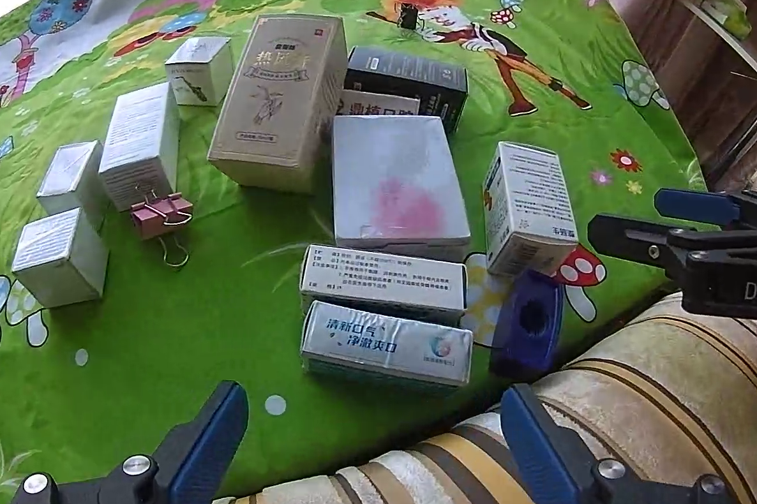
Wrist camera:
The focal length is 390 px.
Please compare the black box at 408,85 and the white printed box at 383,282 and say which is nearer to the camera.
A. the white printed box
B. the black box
A
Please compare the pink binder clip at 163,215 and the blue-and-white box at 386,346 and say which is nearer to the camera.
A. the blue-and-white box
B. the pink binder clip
A
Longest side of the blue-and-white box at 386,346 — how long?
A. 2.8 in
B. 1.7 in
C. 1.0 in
A
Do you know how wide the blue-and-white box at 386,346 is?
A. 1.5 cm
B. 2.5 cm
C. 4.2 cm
B
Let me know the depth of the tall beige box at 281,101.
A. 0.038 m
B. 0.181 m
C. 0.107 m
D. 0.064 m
B
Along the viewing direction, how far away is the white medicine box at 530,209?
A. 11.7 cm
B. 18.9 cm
B
